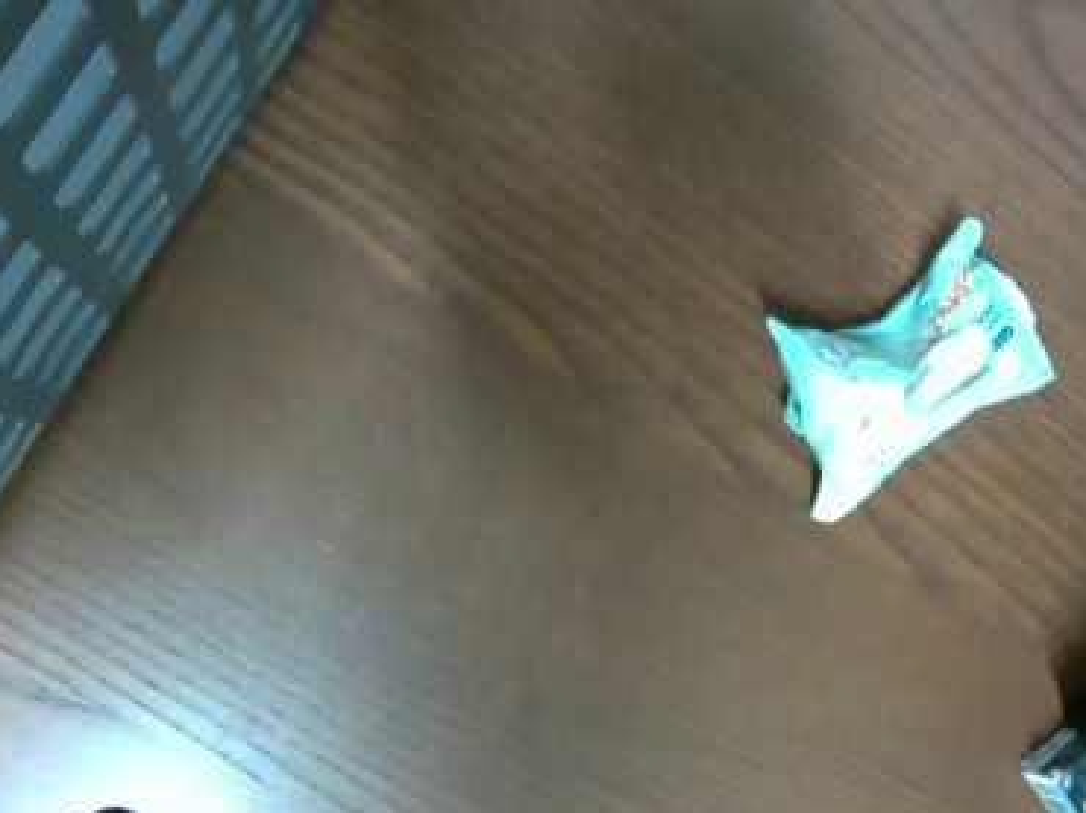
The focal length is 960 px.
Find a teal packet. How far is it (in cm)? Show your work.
Pixel: (887, 380)
Edge pixels: (791, 425), (1030, 306)
Span in pixels = √((1030 - 791)² + (425 - 306)²) = 267 px
True span ≈ 10.6 cm
Depth = focal length · true span / span in pixels = 960 · 10.6 / 267 = 38.1 cm
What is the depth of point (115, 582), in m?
0.33
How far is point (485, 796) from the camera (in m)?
0.36
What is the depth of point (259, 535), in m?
0.34
